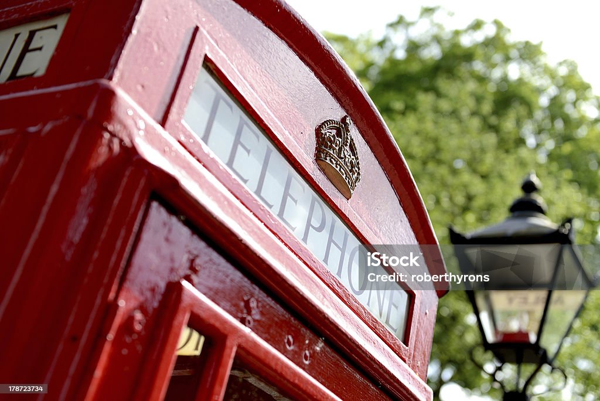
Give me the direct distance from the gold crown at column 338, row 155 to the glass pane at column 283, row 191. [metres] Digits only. 0.18
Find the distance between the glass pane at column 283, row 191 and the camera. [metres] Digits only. 1.39
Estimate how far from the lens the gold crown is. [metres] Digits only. 1.53
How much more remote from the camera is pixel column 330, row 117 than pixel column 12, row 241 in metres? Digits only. 0.46
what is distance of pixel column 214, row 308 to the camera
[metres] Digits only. 1.19
